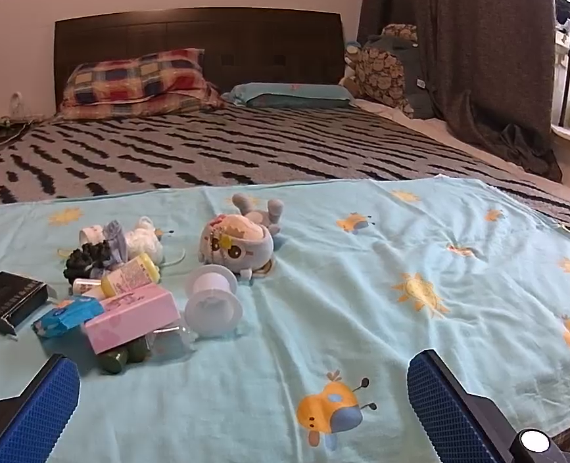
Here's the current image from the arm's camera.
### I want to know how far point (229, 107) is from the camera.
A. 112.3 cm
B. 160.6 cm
B.

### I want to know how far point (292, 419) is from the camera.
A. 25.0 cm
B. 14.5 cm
A.

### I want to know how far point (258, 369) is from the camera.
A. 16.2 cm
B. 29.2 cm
B.

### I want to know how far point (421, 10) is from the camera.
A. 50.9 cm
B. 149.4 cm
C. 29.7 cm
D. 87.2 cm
B.

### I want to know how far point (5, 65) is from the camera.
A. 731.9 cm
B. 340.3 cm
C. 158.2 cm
C.

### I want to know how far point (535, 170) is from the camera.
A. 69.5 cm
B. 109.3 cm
B.

